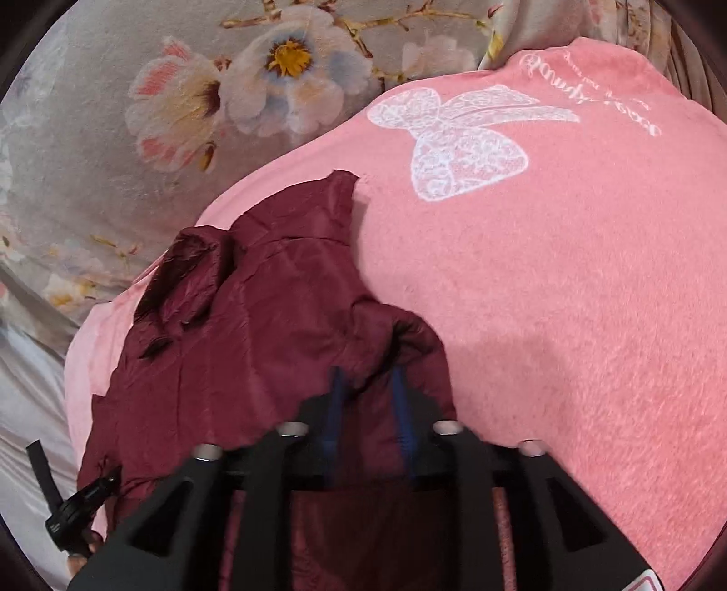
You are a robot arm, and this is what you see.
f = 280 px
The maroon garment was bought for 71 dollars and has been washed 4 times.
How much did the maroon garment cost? 71 dollars
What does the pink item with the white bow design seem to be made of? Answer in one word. Fabric
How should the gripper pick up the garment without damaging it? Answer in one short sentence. Pinch a loose fold gently and lift slowly so the cloth doesn't snag or tear.
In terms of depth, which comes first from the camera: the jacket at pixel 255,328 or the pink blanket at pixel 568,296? The pink blanket.
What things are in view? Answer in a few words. Maroon garment, pink cloth, floral fabric, black grippers
